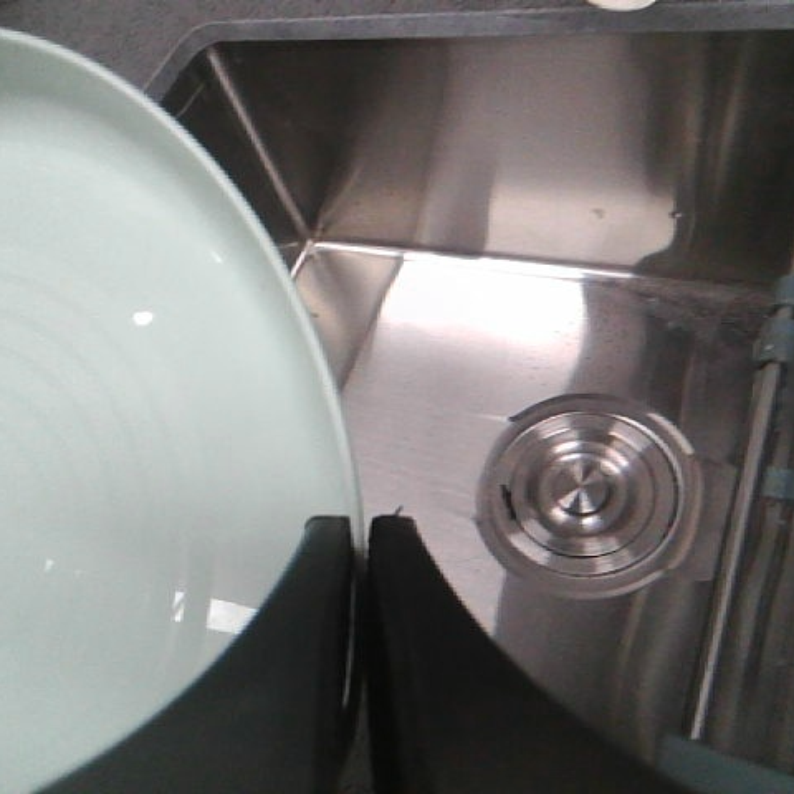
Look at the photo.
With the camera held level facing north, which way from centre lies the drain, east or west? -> East
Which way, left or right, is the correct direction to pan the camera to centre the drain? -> Right
